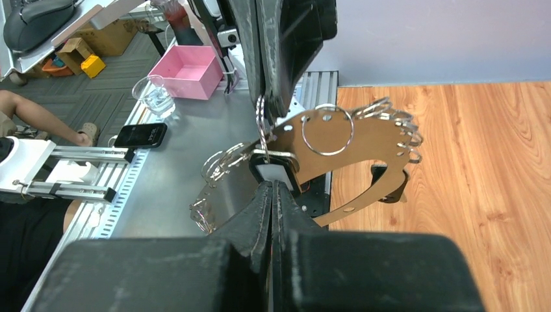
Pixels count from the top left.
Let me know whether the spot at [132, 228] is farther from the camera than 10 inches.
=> yes
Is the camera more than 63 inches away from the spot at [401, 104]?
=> no
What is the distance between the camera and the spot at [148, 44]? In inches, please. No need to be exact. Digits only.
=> 105
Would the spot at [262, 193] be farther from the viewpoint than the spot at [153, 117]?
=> no
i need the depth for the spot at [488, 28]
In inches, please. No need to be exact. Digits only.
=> 23
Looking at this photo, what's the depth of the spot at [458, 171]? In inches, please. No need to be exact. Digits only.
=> 21
